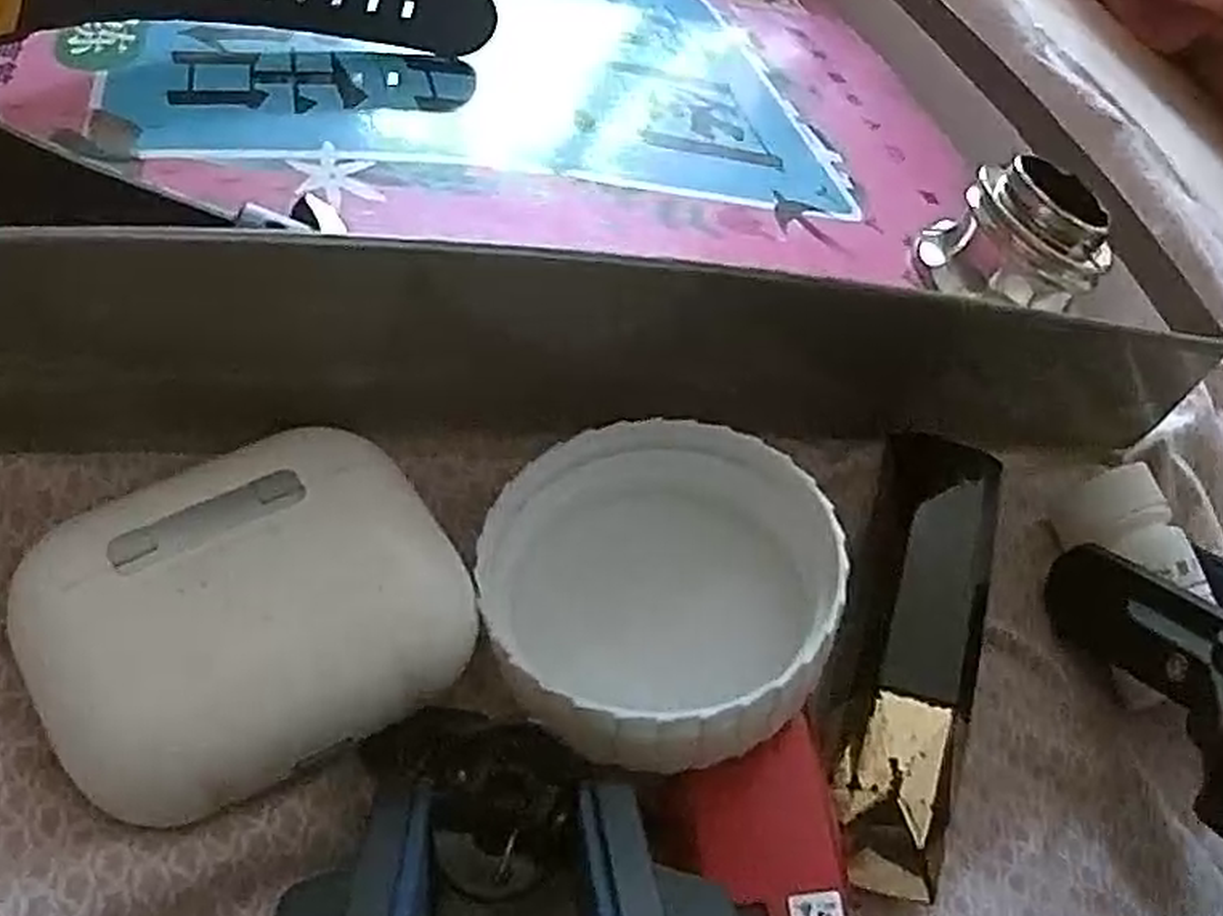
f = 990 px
**Should the camera swing left or right to carry the grey box @ (40, 339) away from the centre of the view?**
Right.

**Turn the image a quarter turn anticlockwise: which of the red lighter or the white lid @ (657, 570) is then nearer the right-hand edge?**
The red lighter.

